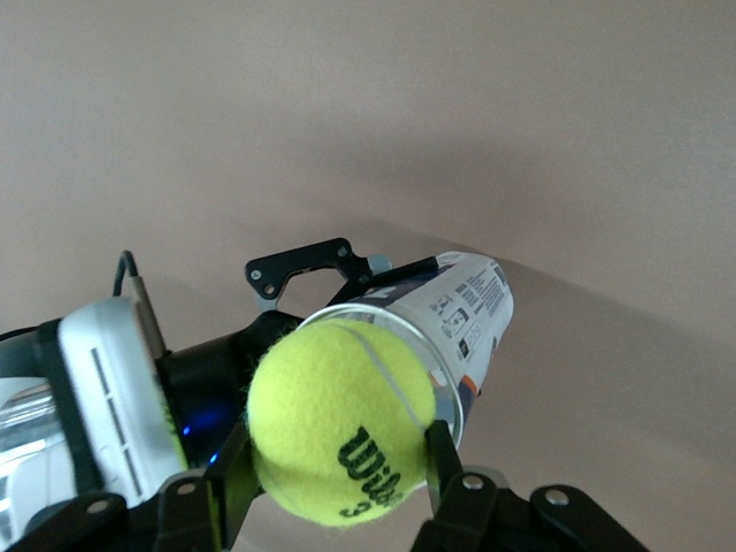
Jaw opening for the fuzzy yellow-green tennis ball?
A. 5.5 centimetres
B. 18.9 centimetres
C. 8.3 centimetres
D. 12.5 centimetres

A. 5.5 centimetres

Estimate depth: the fuzzy yellow-green tennis ball.
A. 5.7 centimetres
B. 12.2 centimetres

B. 12.2 centimetres

